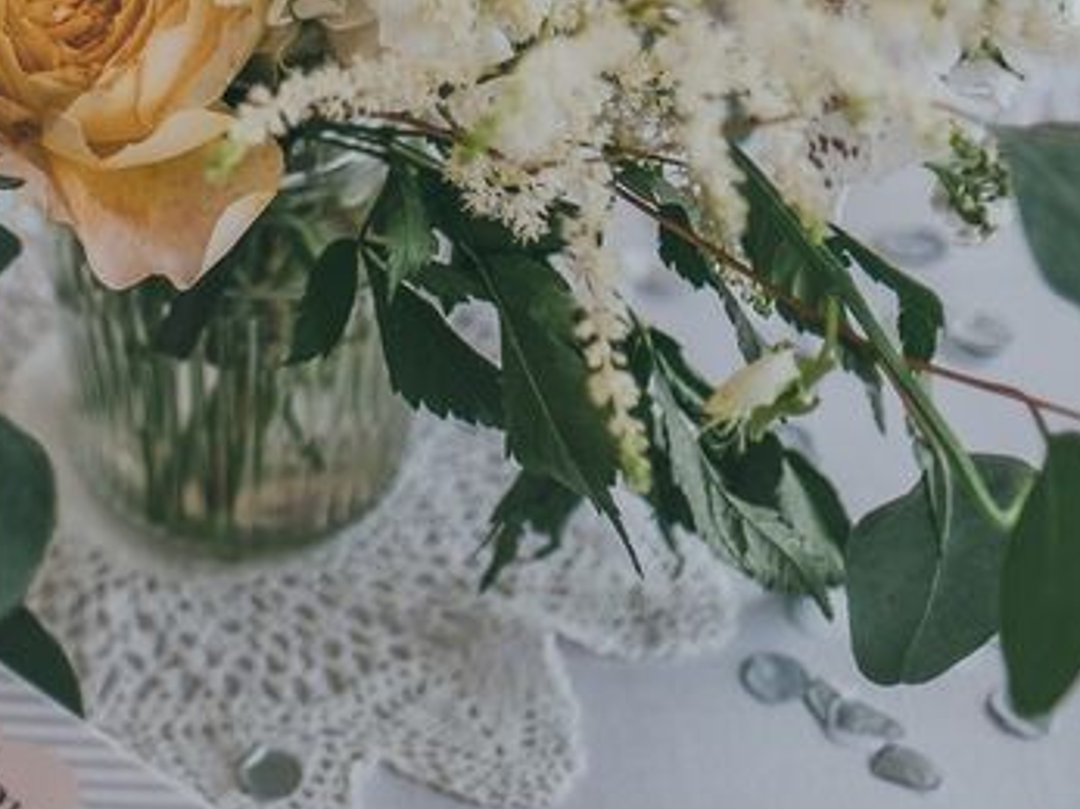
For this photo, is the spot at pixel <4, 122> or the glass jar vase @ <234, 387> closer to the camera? The spot at pixel <4, 122>.
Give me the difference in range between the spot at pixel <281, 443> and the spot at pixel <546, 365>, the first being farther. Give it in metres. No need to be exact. 0.15 metres.
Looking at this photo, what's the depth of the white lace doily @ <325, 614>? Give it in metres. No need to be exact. 0.87 metres.
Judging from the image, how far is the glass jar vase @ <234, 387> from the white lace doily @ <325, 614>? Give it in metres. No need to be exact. 0.08 metres.
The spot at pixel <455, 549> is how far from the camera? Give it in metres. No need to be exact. 0.88 metres.
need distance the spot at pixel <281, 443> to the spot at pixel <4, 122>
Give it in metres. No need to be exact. 0.19 metres.
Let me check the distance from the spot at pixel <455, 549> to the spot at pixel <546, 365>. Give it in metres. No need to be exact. 0.19 metres.
